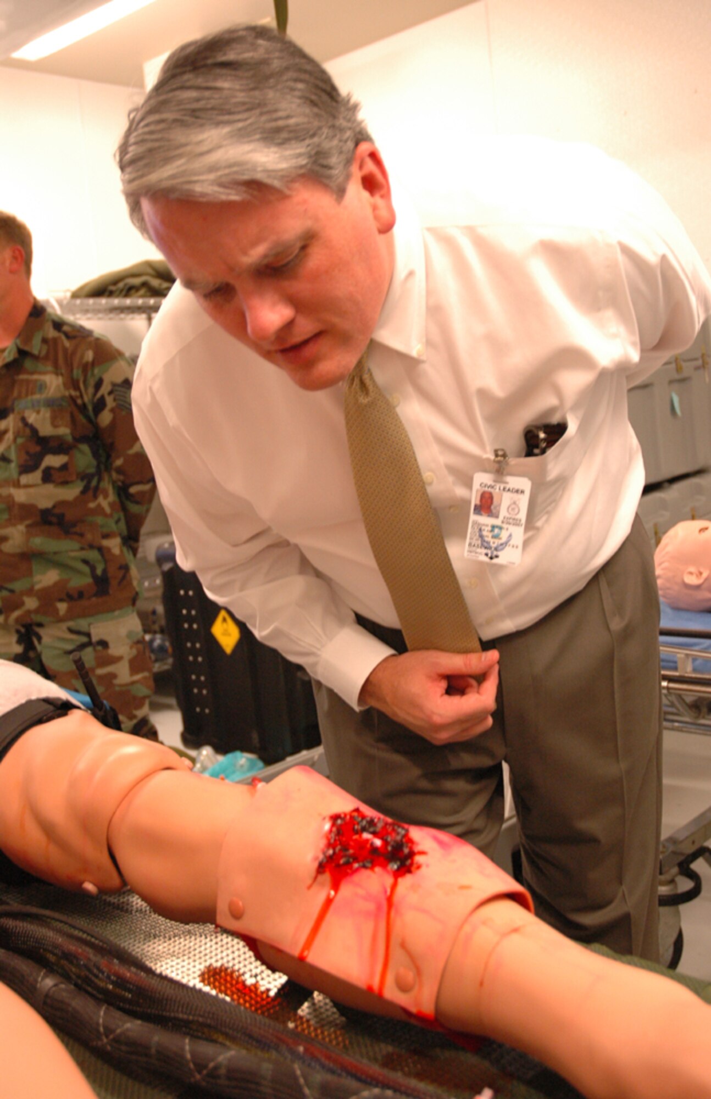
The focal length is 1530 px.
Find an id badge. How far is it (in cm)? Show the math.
Position in the image: (496, 519)
Endpoints: (492, 564), (502, 477)
Apparent span = √((502 − 492)² + (564 − 477)²) = 88 px
Physical span ≈ 8.7 cm
Distance = focal length × physical span ÷ apparent span = 1530 × 8.7 ÷ 88 = 151.3 cm
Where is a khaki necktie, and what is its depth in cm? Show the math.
Position in the image: (403, 521)
Endpoints: (353, 369), (445, 650)
Apparent span = √((445 − 353)² + (650 − 369)²) = 296 px
Physical span ≈ 29.3 cm
Distance = focal length × physical span ÷ apparent span = 1530 × 29.3 ÷ 296 = 151.4 cm
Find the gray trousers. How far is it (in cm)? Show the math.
Position in the image: (548, 756)
Endpoints: (538, 914), (637, 519)
Apparent span = √((637 − 538)² + (914 − 519)²) = 407 px
Physical span ≈ 43.4 cm
Distance = focal length × physical span ÷ apparent span = 1530 × 43.4 ÷ 407 = 163.1 cm
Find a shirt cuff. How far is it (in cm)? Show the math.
Position in the image: (350, 661)
Endpoints: (335, 691), (366, 631)
Apparent span = √((366 − 335)² + (691 − 631)²) = 68 px
Physical span ≈ 7.1 cm
Distance = focal length × physical span ÷ apparent span = 1530 × 7.1 ÷ 68 = 159.8 cm
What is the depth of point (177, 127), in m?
1.267
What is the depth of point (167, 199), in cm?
127.8
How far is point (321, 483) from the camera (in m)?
1.557
